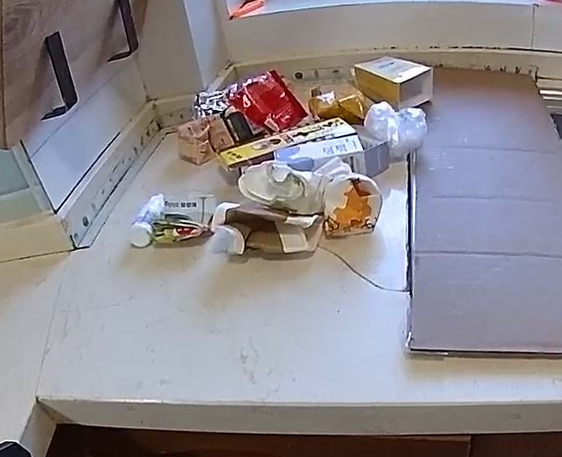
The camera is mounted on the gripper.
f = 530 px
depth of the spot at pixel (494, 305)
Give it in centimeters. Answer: Somewhere near 36.4 cm.
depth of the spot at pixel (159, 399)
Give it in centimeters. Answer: Somewhere near 36.3 cm.
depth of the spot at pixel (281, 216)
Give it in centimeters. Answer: Somewhere near 45.5 cm.
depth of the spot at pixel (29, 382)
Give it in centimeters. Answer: Somewhere near 40.2 cm.
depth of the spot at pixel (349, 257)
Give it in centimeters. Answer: Somewhere near 44.4 cm.
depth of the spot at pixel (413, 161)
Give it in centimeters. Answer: Somewhere near 54.1 cm.
